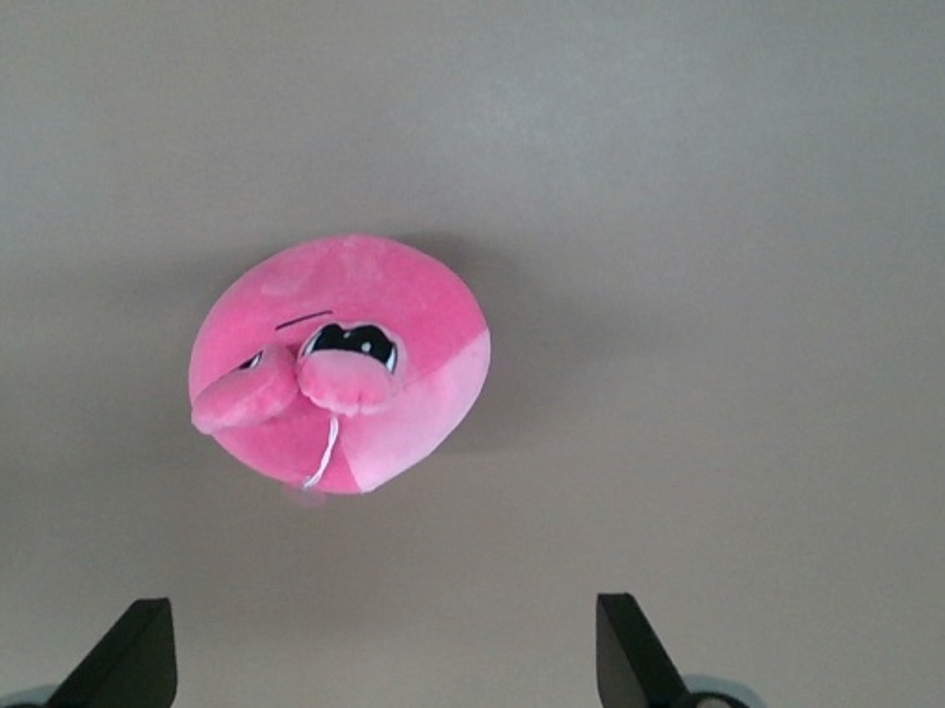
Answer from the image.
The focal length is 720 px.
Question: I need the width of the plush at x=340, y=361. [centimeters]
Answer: 16.0 centimeters

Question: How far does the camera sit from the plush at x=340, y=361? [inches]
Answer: 13.9 inches

